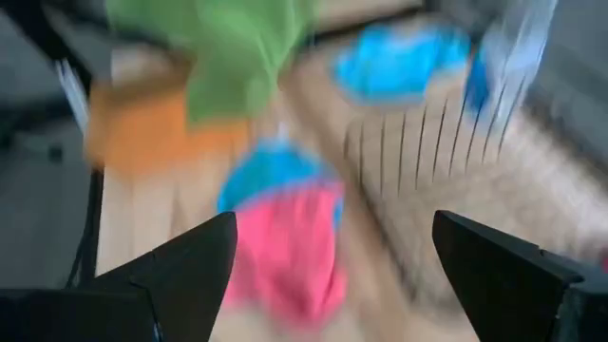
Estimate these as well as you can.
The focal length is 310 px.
alignment offset from the gripper's centerline to the pink cloth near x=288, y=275 (centimetres): left: 4, down: 19
gripper advance to level with the pink cloth (centimetres): 21
